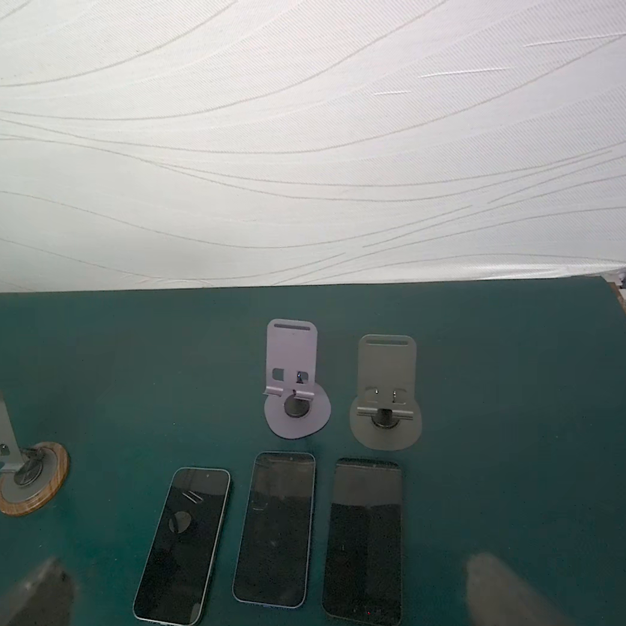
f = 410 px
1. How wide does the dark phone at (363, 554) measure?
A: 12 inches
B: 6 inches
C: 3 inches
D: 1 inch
C
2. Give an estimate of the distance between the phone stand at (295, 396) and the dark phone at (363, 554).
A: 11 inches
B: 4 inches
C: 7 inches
C
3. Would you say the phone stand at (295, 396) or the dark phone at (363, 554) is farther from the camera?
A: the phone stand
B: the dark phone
A
